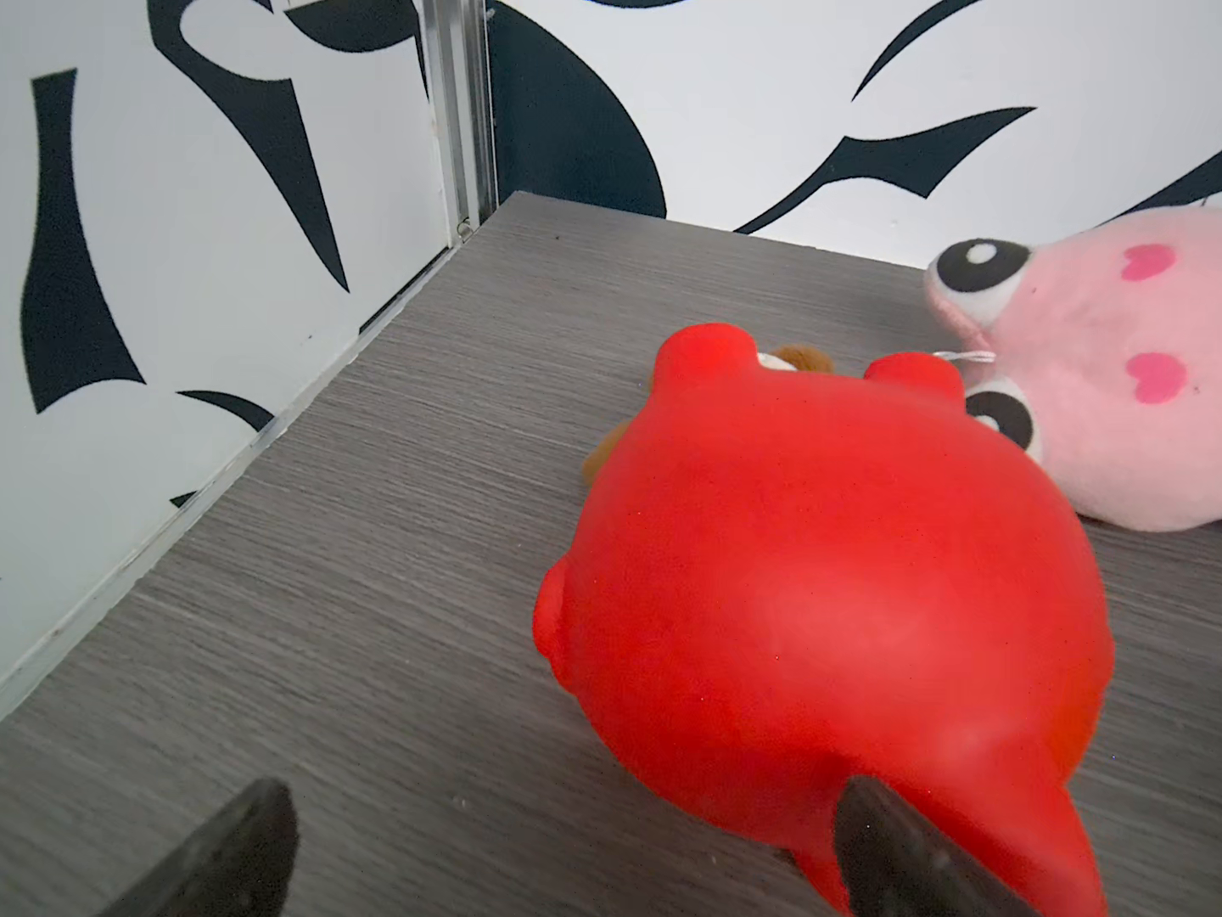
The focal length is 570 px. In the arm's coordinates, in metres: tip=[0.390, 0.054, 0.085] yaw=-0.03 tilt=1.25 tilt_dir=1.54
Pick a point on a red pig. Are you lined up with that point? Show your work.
Red pig: pixel (823, 591)
Going straight down, the gripper lands at: (547, 908)
Gap right in the picture ≈ 0.042 m
Gap up in the picture ≈ 0.022 m
Picture right, in the arm's axes = (cos(yaw), sin(yaw)) = (cos(-0.03), sin(-0.03)) = (1.000, -0.030)
Picture up, in the arm's axes = (-sin(yaw), cos(yaw)) = (0.030, 1.000)
Move = gap right × picture right + gap up × picture up = 0.042 × (1.000, -0.030) + 0.022 × (0.030, 1.000) = (0.043, 0.021) m
New position = tip + move = (0.390, 0.054) + (0.043, 0.021) = (0.433, 0.075) m
Length of the move = √(0.043² + 0.021²) = 0.048 m
Lined up (within 0.02 m)? 0.048 ≥ 0.02, so no
